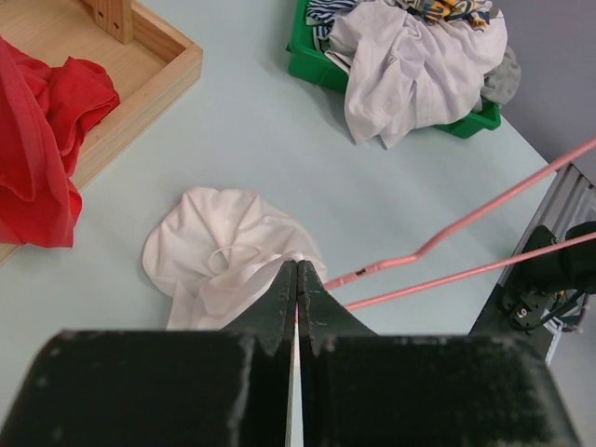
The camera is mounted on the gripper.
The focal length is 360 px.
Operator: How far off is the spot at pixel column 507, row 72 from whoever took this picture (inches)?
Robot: 23.8 in
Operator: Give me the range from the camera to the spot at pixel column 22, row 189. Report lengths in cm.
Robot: 27.1 cm
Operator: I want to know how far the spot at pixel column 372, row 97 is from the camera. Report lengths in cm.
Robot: 51.0 cm
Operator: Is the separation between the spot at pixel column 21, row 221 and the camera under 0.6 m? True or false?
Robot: true
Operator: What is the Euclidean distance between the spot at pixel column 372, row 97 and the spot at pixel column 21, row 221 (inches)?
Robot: 17.0 in
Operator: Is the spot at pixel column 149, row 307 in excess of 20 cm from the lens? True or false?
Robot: true
